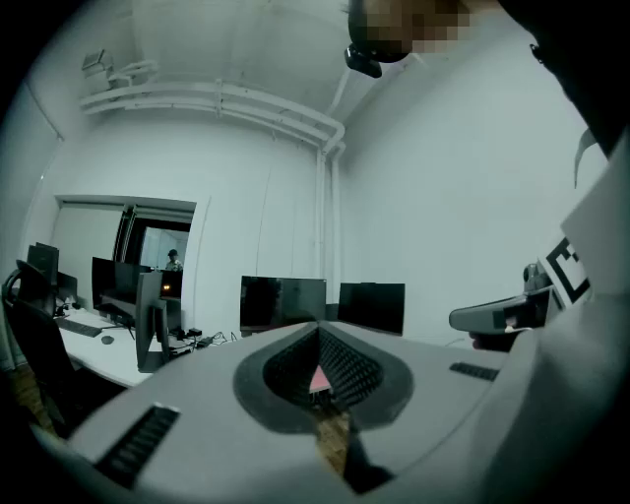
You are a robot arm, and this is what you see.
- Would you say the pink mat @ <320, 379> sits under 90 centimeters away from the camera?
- Yep.
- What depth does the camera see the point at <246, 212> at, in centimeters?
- About 117.3 centimeters.
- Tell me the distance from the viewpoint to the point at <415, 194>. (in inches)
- About 39.3 inches.
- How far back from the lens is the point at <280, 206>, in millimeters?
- About 1325 millimeters.
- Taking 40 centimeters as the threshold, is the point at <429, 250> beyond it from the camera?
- Yep.
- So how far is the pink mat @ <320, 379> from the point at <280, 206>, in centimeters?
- About 131.9 centimeters.
